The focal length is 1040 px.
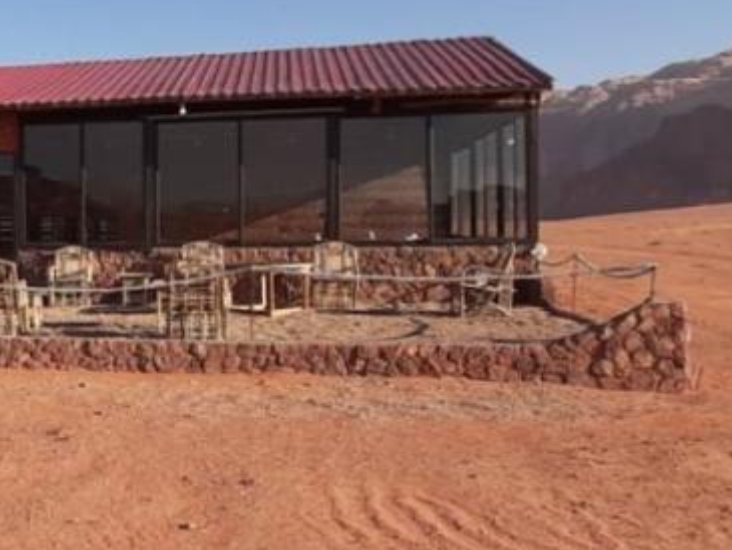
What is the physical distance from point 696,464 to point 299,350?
3.77 meters

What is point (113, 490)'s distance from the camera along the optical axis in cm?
608

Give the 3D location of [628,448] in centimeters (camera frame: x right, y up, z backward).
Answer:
(162, -116, -792)

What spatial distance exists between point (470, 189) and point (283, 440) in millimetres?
9898

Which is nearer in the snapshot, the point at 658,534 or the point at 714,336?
the point at 658,534

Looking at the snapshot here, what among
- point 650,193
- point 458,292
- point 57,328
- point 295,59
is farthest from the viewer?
point 650,193

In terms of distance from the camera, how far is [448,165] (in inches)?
664

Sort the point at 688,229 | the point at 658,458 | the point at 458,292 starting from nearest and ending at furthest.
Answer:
the point at 658,458 → the point at 458,292 → the point at 688,229

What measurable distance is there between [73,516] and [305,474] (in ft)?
5.44

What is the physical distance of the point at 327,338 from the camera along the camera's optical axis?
39.7 ft

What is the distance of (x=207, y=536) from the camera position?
17.7 ft

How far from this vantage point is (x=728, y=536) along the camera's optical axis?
6.10m

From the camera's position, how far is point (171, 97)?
1617cm

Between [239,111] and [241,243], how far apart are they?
2.13m

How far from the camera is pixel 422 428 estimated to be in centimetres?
813

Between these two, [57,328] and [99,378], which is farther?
[57,328]

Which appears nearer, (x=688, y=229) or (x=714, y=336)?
(x=714, y=336)

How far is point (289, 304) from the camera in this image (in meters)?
15.8

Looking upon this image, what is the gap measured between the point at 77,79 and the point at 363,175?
17.7 ft

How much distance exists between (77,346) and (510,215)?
863 cm

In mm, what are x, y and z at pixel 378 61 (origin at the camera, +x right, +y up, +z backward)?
(57, 3639, -18557)

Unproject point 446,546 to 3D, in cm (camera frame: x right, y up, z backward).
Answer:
(33, -134, -552)

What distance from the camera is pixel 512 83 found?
16091mm
